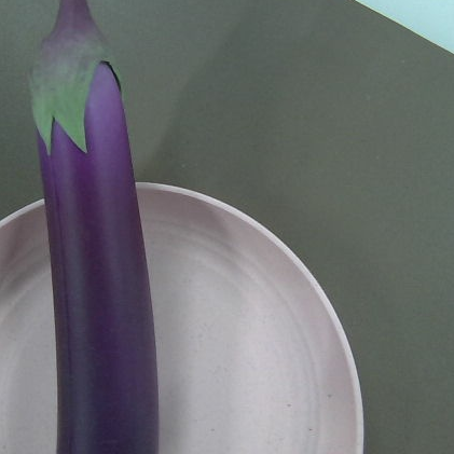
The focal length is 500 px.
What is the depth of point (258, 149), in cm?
25.5
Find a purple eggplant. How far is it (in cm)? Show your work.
Pixel: (101, 297)
Edges: (46, 216), (138, 210)
Span in the image = √((138 − 46)² + (216 − 210)²) = 92 px
Physical span ≈ 3.6 cm
Depth = focal length × physical span / span in the image = 500 × 3.6 / 92 = 19.6 cm
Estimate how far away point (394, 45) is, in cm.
26.3
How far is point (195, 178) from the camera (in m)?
0.253
